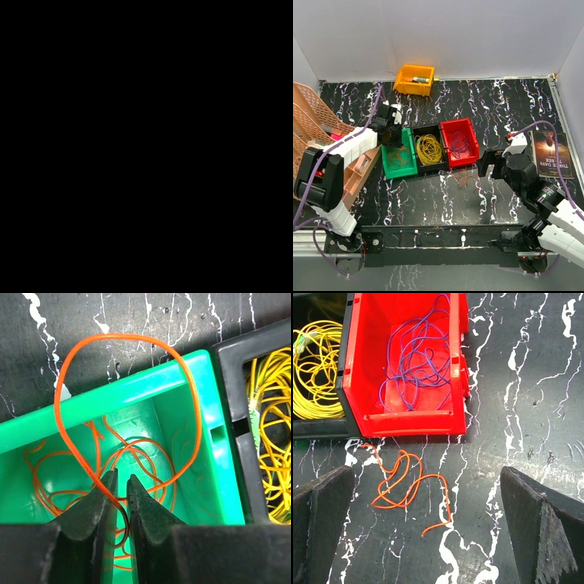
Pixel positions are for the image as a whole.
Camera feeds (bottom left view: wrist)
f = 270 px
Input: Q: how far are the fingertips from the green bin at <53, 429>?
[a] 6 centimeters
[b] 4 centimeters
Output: [a]
